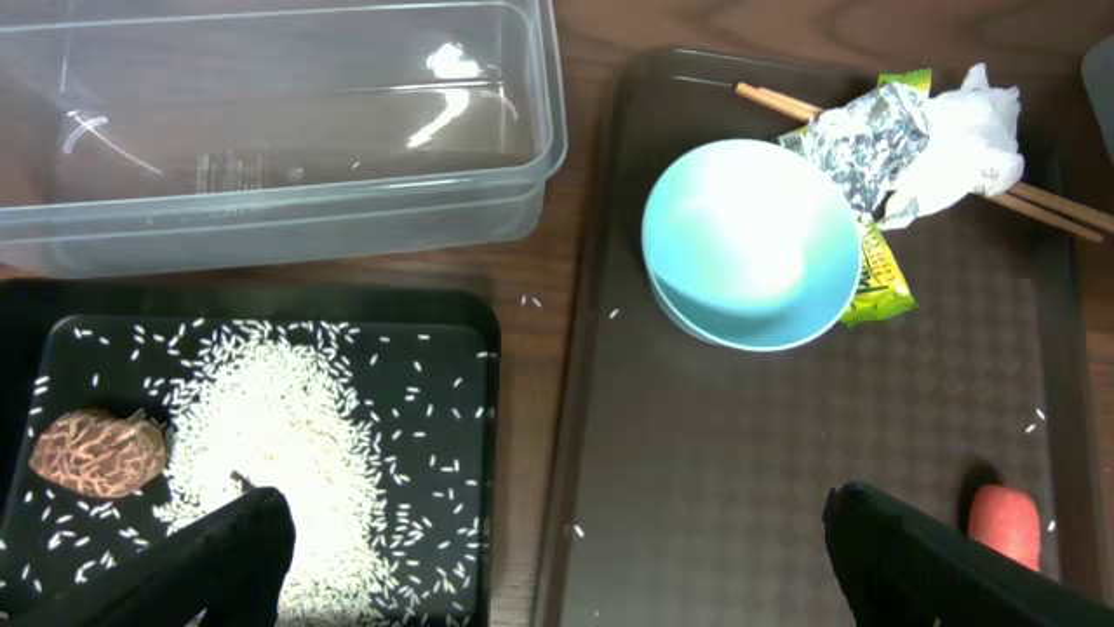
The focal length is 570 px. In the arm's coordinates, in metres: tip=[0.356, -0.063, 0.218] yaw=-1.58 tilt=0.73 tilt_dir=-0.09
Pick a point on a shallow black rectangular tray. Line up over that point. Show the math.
Shallow black rectangular tray: at (47, 307)
Going straight down, the gripper lands at: (530, 485)
Error right in the picture ≈ -0.270 m
Error up in the picture ≈ 0.094 m
Picture right, in the arm's axes = (cos(yaw), sin(yaw)) = (cos(-1.58), sin(-1.58)) = (-0.009, -1.000)
Picture up, in the arm's axes = (-sin(yaw), cos(yaw)) = (1.000, -0.009)
Move = error right × picture right + error up × picture up = -0.270 × (-0.009, -1.000) + 0.094 × (1.000, -0.009) = (0.096, 0.269) m
Target = tip + move = (0.356, -0.063) + (0.096, 0.269) = (0.452, 0.206) m
Distance to move = √(0.096² + 0.269²) = 0.286 m
Already lined up (within 0.02 m)? 0.286 ≥ 0.02, so no
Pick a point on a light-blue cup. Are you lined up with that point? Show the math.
Light-blue cup: at (752, 253)
Going straight down, the gripper lands at: (530, 485)
Error right in the picture ≈ 0.133 m
Error up in the picture ≈ 0.137 m
Picture right, in the arm's axes = (cos(yaw), sin(yaw)) = (cos(-1.58), sin(-1.58)) = (-0.009, -1.000)
Picture up, in the arm's axes = (-sin(yaw), cos(yaw)) = (1.000, -0.009)
Move = error right × picture right + error up × picture up = 0.133 × (-0.009, -1.000) + 0.137 × (1.000, -0.009) = (0.136, -0.134) m
Target = tip + move = (0.356, -0.063) + (0.136, -0.134) = (0.492, -0.197) m
Distance to move = √(0.136² + (-0.134)²) = 0.191 m
Lined up (within 0.02 m)? 0.191 ≥ 0.02, so no
